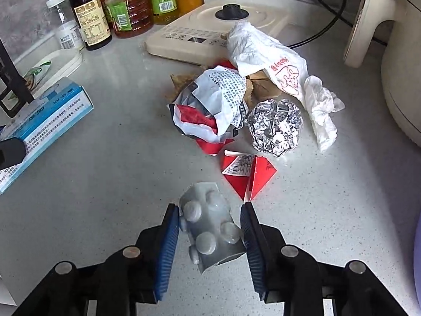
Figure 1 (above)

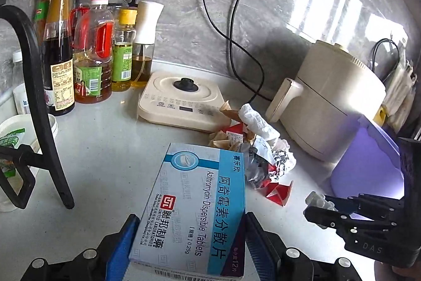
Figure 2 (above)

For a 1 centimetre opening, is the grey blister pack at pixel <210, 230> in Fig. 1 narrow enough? No
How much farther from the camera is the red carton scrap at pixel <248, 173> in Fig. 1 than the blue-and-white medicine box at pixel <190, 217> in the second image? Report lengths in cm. 7.8
